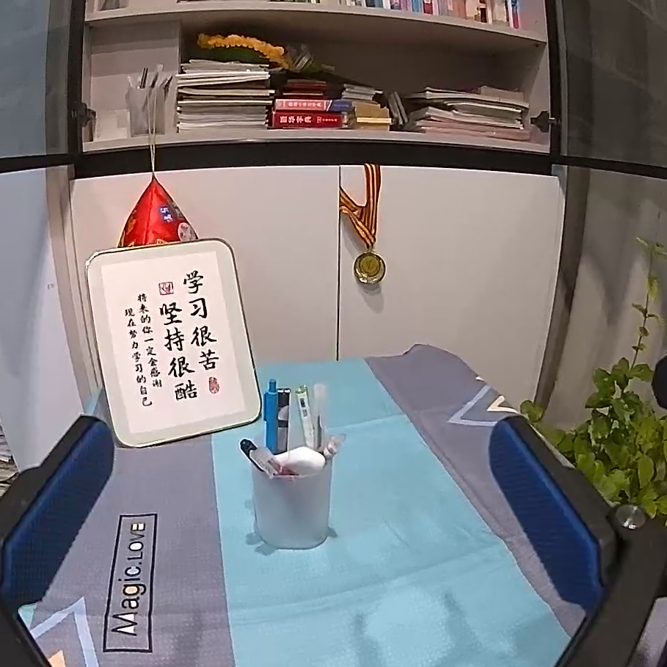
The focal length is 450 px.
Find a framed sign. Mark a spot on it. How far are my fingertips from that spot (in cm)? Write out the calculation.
Where the fingertips would meet: at (305, 408), depth ~ 13.1 cm
Framed sign: at (167, 310), depth ~ 53.4 cm
Ahead = object depth - fingertip depth = 53.4 - 13.1 = 40.3 cm
Right of the fingertips ~ -17.0 cm
Down from the fingertips ~ -1.0 cm
Straight-line distance = sqrt(ahead**2 + right**2 + down**2) = sqrt(40.3**2 + (-17.0)**2 + (-1.0)**2) = 43.8 cm
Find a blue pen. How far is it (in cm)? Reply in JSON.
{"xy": [269, 396], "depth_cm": 37.8}
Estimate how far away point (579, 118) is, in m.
0.84
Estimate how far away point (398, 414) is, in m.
0.57
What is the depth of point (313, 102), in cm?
79.9
